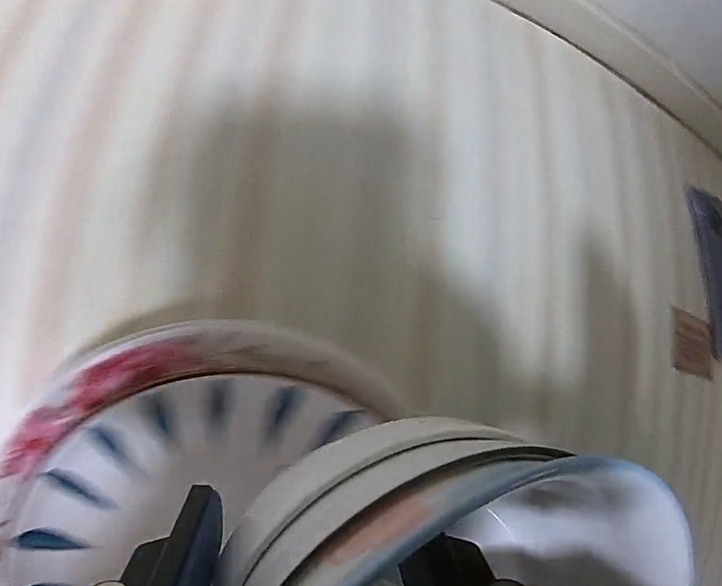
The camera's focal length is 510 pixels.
depth of the surface at (631, 401) relative to the surface at (418, 334), how much more
(Unit: cm) Roughly is fine.
6 cm behind.
depth of the surface at (412, 360) relative to the surface at (199, 524), how much more
(Unit: cm) Roughly is fine.
15 cm behind.
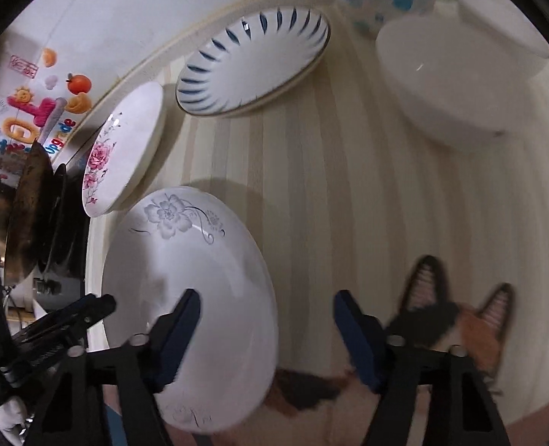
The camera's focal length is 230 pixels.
depth of the surface at (287, 57) relative to the surface at (365, 125), how much more
(Unit: cm) Roughly is fine.
4 cm behind.
